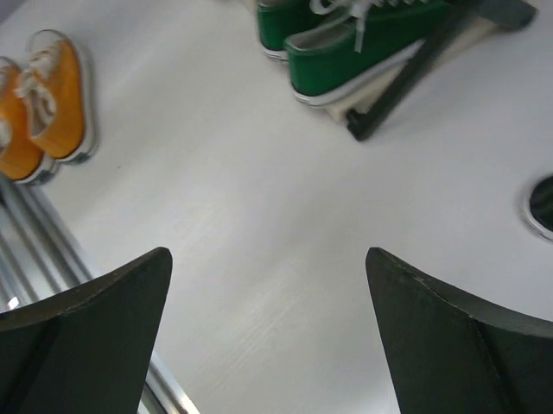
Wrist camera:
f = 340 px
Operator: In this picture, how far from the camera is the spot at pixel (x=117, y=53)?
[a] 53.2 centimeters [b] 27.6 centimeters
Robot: a
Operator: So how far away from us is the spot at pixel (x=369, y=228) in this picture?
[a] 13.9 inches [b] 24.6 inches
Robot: a
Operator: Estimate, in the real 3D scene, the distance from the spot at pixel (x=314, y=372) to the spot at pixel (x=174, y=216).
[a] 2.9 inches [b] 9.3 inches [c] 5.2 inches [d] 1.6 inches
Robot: b
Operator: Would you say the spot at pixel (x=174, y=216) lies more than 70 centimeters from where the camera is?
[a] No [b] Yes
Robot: a
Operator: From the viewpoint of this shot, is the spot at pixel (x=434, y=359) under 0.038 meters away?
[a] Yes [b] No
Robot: b
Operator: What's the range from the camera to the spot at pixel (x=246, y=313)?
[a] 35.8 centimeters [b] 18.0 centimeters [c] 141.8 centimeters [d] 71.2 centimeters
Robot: a
